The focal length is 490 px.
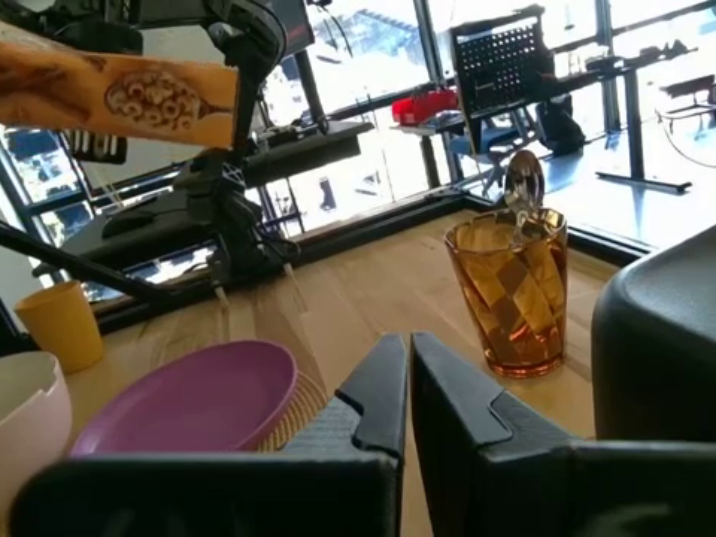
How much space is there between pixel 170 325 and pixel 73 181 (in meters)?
3.20

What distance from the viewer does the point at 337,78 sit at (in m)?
3.50

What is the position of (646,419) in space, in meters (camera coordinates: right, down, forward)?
(0.079, 0.042, 0.131)

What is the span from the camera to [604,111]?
3.61 m

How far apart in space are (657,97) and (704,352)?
4181mm

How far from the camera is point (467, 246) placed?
0.38 m

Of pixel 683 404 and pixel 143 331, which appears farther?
pixel 143 331

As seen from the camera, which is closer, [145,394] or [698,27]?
[145,394]

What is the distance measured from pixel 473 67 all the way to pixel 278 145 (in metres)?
1.53

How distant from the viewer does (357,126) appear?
1067 mm

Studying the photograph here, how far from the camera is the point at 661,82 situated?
352.1 cm

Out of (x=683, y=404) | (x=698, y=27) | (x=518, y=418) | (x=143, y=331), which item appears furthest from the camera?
(x=698, y=27)

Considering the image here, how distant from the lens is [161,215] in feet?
3.77

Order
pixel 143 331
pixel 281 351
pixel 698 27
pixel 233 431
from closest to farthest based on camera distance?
pixel 233 431
pixel 281 351
pixel 143 331
pixel 698 27

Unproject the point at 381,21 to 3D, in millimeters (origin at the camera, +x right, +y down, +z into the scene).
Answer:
(166, -1772, 3453)

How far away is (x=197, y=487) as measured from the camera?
0.113ft

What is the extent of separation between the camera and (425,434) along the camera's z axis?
0.279 feet

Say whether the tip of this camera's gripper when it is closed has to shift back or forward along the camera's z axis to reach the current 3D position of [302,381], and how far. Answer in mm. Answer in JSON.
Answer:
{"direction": "forward", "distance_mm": 343}

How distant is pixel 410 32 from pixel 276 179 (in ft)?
9.65

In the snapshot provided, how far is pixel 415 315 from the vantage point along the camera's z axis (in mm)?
512

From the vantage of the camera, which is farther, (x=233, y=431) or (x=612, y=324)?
(x=233, y=431)

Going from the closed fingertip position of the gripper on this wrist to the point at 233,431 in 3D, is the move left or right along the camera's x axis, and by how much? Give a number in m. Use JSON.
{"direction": "left", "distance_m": 0.114}

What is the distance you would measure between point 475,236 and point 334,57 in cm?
343.5

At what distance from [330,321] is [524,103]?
227.3 centimetres

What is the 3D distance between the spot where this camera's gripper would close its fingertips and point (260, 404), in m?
0.34

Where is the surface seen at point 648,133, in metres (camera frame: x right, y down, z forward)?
(2.086, -0.972, 3.436)

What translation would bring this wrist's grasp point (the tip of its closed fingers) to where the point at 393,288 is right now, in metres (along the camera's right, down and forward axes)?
(0.032, 0.006, 0.484)
